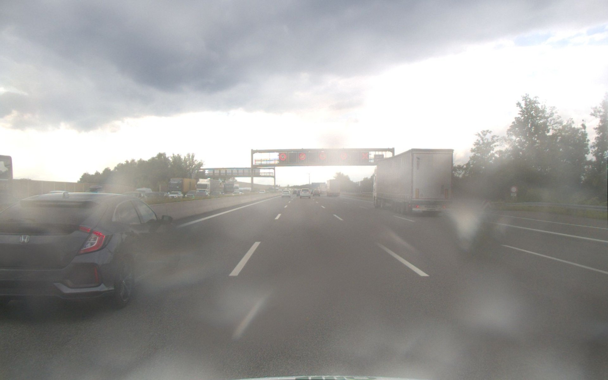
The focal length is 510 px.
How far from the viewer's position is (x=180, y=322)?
5870mm

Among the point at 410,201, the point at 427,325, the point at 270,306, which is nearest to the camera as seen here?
the point at 427,325

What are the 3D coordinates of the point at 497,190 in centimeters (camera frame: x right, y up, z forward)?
(2528, -42, 6855)

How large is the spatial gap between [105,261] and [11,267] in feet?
5.56

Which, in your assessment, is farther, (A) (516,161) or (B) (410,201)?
(A) (516,161)

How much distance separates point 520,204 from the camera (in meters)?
50.4

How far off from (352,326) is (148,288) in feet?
10.6

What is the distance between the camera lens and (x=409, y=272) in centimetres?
977

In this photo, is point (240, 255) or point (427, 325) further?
point (240, 255)

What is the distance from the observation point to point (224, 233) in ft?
58.2

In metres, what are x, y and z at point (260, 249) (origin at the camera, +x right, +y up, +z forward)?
(-1.25, -1.54, 13.27)

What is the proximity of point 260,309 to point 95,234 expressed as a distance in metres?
2.23

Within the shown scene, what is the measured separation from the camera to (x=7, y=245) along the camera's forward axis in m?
4.25

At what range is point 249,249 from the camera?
13320 millimetres

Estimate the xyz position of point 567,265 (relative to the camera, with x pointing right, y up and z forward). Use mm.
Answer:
(5487, -1594, 10828)

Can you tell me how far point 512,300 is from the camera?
7334 millimetres

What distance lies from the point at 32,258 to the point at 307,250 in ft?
29.6

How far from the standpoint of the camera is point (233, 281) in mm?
8507

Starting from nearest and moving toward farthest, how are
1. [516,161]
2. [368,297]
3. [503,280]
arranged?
[368,297]
[503,280]
[516,161]

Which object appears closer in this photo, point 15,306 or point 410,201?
point 15,306

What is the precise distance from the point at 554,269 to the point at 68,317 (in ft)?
29.8

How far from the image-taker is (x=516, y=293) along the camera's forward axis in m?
7.78

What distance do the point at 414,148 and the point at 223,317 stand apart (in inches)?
1012
